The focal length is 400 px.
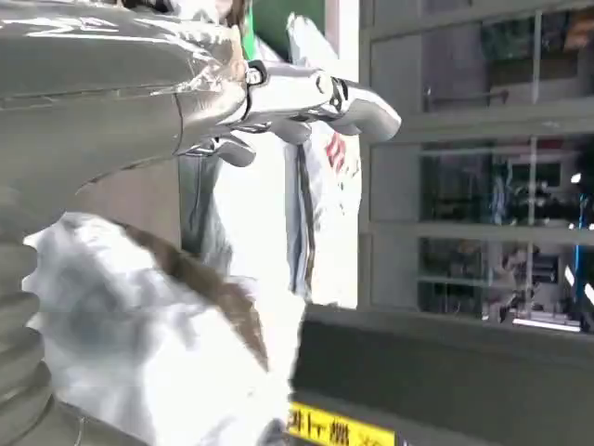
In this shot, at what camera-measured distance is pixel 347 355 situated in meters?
0.232

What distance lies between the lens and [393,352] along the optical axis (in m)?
0.217

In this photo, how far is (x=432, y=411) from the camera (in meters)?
0.208

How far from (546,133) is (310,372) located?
2.003 meters

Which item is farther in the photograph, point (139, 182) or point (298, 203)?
point (298, 203)

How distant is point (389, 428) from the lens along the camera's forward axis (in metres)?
0.221

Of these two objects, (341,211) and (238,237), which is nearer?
(238,237)

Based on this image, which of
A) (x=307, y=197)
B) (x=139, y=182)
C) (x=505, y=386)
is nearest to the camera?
(x=505, y=386)

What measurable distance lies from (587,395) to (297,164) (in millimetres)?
341

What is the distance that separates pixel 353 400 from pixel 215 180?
0.737ft

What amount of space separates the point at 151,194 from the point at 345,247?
0.271m

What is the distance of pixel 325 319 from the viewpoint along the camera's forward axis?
24.3 cm

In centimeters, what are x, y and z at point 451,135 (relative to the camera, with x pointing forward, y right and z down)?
(202.7, 79.5, -45.2)

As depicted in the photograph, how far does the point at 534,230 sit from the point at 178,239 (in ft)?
6.435

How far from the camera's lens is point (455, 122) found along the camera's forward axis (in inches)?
78.61

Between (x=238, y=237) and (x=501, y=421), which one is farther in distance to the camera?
(x=238, y=237)

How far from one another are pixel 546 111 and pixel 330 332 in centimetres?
196.0

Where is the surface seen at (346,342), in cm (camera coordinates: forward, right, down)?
(23.2, 2.9, 7.0)

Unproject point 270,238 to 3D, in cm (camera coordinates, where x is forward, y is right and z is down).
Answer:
(41.2, -2.7, 1.6)

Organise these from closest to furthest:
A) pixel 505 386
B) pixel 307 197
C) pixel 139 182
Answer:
pixel 505 386 → pixel 139 182 → pixel 307 197

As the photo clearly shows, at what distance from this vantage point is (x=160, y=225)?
0.337 meters

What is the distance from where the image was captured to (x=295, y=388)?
25.2 cm

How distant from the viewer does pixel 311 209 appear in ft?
1.468
